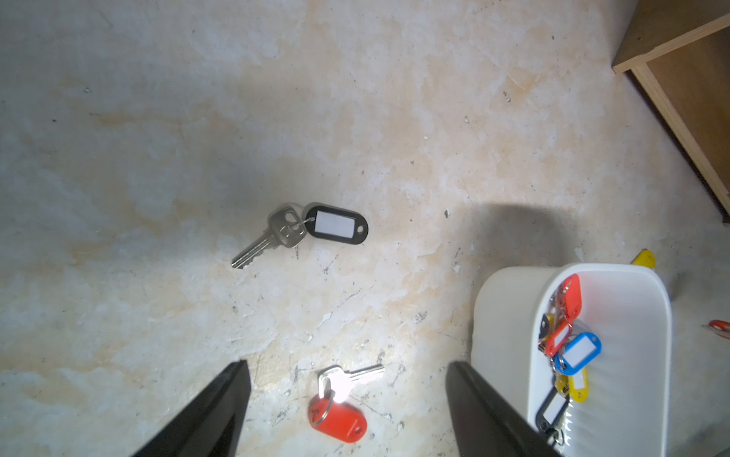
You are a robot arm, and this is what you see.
For the fingers to line up with the red-tagged key @ column 343, row 424, the hand should shift 0.01 metres left.
The depth of the red-tagged key @ column 343, row 424 is 0.19 metres.
